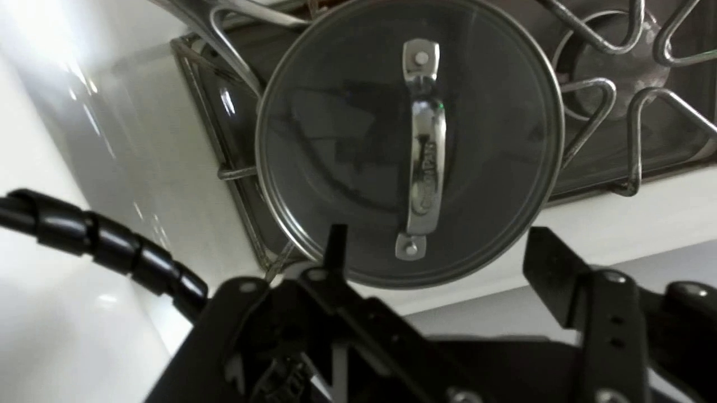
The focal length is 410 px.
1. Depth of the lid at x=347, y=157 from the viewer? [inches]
9.3in
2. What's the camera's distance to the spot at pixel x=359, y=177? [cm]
23.9cm
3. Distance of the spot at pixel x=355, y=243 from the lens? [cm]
24.9cm
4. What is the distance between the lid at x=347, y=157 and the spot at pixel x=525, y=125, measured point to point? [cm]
10.1cm
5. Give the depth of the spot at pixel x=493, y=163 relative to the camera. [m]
0.237m
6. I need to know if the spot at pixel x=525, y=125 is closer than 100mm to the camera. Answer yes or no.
no
